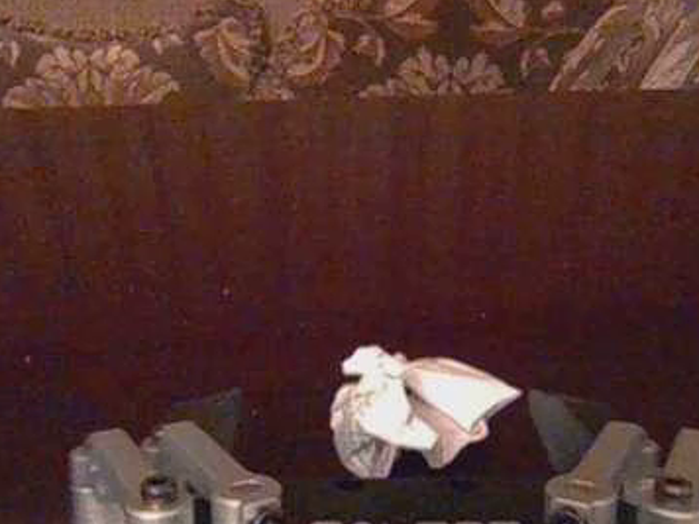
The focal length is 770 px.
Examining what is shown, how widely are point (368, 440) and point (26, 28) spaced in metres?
1.424

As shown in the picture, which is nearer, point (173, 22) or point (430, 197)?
point (430, 197)

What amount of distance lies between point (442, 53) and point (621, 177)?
0.994 m

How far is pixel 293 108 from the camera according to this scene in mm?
489

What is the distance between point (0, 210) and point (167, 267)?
0.364 ft

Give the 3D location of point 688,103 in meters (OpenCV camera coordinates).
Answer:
(0.218, -0.103, 0.488)

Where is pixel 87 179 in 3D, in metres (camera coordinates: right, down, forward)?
(-0.140, -0.044, 0.408)

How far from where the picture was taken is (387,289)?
313 mm

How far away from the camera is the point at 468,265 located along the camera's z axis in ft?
1.072

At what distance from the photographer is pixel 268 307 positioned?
1.001ft

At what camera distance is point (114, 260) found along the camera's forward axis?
1.110ft

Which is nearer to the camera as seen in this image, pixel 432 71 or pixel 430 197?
pixel 430 197

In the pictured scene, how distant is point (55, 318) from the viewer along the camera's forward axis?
0.992ft

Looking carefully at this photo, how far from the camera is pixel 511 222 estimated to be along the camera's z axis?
35.8 centimetres

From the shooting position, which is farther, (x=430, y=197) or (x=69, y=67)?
(x=69, y=67)

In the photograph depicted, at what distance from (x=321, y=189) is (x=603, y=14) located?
987mm

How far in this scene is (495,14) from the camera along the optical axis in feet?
4.318

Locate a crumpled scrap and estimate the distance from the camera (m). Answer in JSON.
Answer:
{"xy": [409, 407], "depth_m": 0.205}
